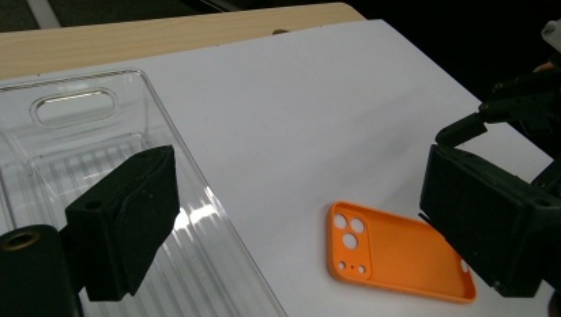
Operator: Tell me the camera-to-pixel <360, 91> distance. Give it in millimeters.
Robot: approx. 430mm
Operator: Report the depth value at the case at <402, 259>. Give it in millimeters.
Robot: approx. 282mm
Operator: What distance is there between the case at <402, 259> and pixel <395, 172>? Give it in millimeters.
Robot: approx. 110mm
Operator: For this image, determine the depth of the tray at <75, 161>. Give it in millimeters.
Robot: approx. 239mm
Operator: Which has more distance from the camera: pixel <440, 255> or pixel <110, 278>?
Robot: pixel <440, 255>
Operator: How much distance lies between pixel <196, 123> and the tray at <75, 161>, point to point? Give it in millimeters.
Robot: approx. 111mm
